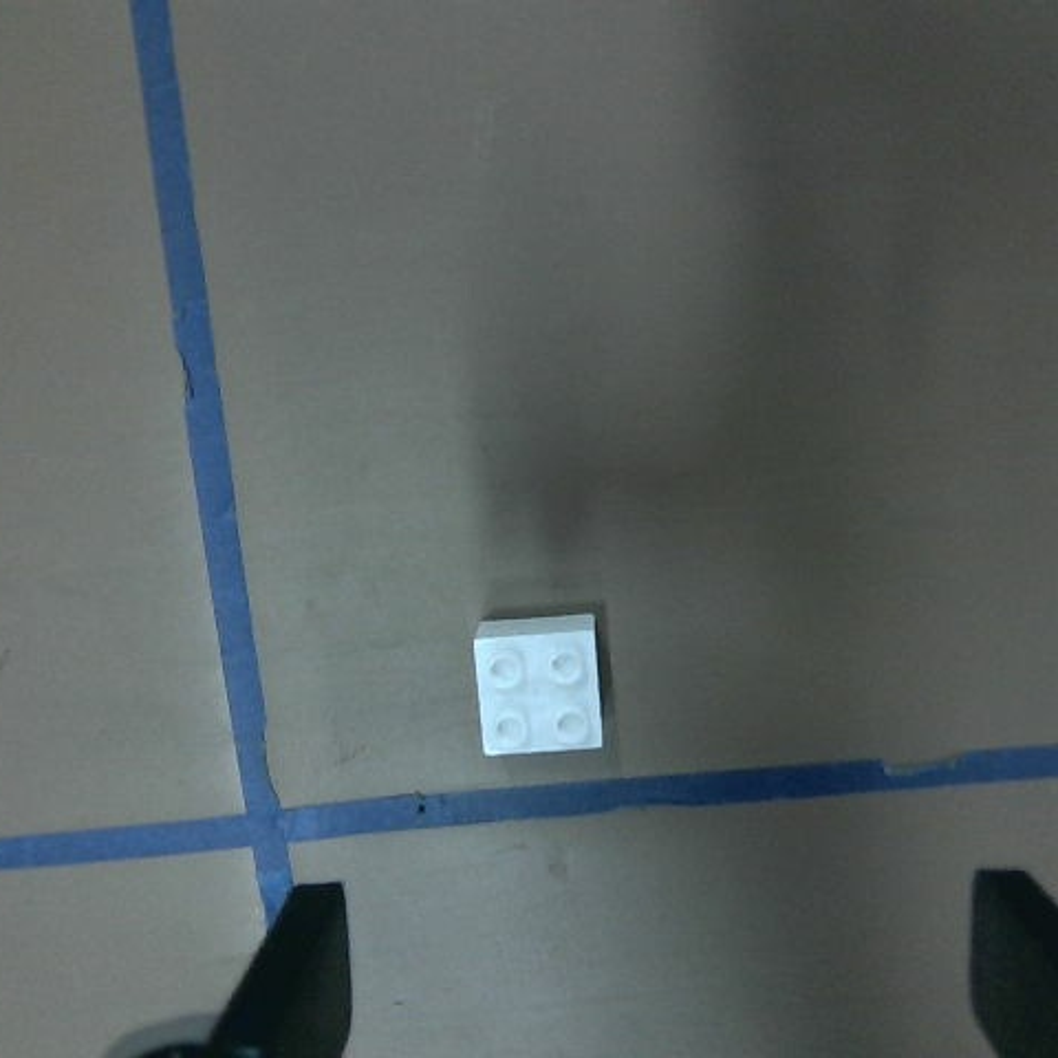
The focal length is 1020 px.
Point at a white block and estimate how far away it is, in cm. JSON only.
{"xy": [538, 677], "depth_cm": 26.7}
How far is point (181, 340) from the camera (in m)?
0.272
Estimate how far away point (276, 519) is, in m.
0.279
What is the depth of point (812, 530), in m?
0.278
